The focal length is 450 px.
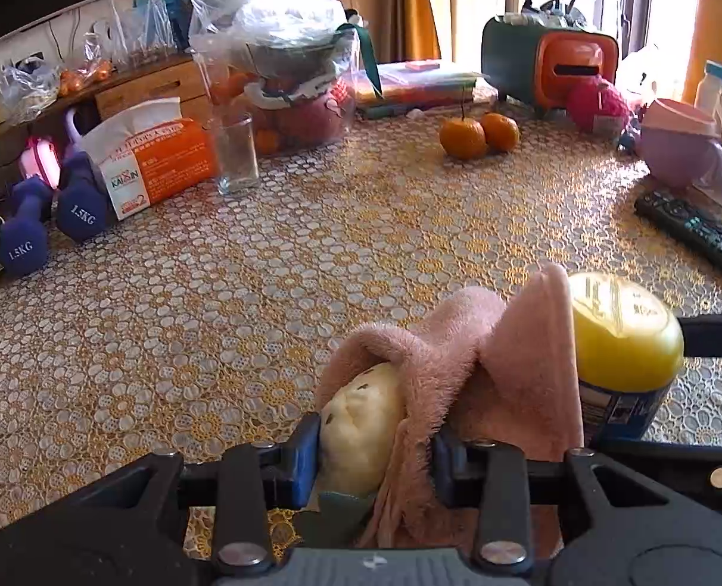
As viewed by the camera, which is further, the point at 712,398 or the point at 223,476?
the point at 712,398

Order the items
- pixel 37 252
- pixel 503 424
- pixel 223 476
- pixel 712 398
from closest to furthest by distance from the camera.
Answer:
pixel 223 476 < pixel 503 424 < pixel 712 398 < pixel 37 252

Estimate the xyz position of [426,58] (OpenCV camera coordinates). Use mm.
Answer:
(234, -861, 1461)

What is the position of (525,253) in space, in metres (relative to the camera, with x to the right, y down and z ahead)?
(0.133, -0.033, 0.345)

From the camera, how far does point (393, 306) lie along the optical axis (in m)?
0.306

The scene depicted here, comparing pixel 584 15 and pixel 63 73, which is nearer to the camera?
pixel 63 73

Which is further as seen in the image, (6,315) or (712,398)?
(6,315)

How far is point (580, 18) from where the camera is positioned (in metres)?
1.637

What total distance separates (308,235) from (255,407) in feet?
0.577

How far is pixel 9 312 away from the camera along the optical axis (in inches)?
13.21

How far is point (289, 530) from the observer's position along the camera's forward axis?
18.7 cm

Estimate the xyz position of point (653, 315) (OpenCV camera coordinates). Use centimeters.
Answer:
(9.5, 0.6, 12.3)

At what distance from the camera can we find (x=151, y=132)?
0.429 meters

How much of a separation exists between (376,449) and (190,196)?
41.5 cm

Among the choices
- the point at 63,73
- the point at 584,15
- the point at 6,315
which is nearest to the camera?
the point at 6,315

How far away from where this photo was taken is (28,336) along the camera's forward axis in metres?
0.307

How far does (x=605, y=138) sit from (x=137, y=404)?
2.090 ft

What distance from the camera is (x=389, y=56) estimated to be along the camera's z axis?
5.032 feet

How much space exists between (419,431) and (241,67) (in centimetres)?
46.4

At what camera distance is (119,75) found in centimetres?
129.2

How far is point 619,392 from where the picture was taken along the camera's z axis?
11.7 cm

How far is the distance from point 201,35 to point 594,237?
1.473 ft

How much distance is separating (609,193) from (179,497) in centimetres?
48.0
